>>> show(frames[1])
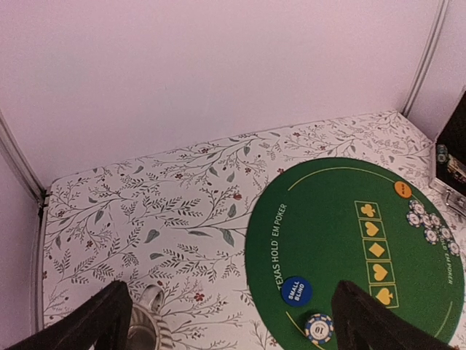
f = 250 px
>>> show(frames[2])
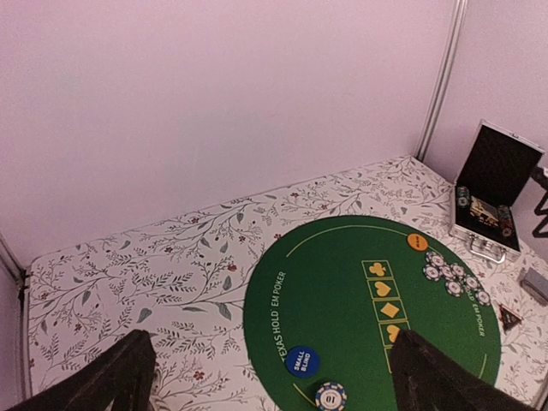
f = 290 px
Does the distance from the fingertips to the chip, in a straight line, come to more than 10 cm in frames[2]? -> yep
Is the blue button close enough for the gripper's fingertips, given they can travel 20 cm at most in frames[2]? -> nope
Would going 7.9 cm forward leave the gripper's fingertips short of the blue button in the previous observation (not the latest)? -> yep
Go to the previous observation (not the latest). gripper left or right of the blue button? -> left
